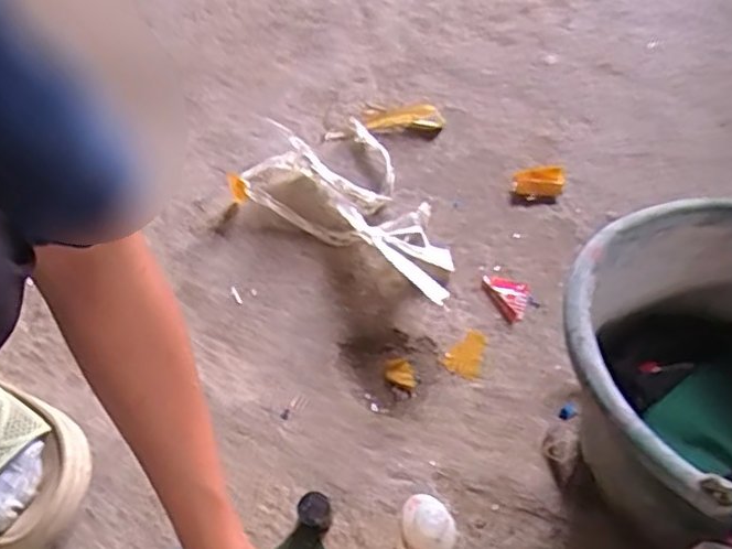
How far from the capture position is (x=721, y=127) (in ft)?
2.456

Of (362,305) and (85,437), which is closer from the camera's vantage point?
(85,437)

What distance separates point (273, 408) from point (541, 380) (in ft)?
0.731

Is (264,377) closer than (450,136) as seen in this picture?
Yes

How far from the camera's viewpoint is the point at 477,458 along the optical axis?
0.535 metres

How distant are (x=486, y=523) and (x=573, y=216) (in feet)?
1.053

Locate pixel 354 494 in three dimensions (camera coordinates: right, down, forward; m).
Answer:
(-0.009, 0.164, 0.515)

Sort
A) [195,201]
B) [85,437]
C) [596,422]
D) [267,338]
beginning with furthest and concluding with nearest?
1. [195,201]
2. [267,338]
3. [85,437]
4. [596,422]

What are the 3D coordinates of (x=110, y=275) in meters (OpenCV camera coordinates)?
(-0.121, 0.000, 0.324)

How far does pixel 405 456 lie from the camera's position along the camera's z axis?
531 millimetres

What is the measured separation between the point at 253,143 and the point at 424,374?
326 mm

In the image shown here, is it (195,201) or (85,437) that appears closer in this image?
(85,437)

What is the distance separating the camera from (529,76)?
79.1 cm

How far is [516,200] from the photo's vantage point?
0.696m

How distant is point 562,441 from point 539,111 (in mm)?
387

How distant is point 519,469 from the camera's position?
530mm

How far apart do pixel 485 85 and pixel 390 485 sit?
0.476m

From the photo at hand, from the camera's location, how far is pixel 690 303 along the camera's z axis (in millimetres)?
532

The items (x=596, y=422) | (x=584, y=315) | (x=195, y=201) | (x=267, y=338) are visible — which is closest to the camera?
(x=584, y=315)

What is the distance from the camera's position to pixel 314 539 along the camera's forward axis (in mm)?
502

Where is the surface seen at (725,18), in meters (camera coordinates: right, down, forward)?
(0.444, -0.317, 0.870)

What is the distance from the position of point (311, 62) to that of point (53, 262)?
577 millimetres

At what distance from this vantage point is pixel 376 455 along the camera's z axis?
531mm
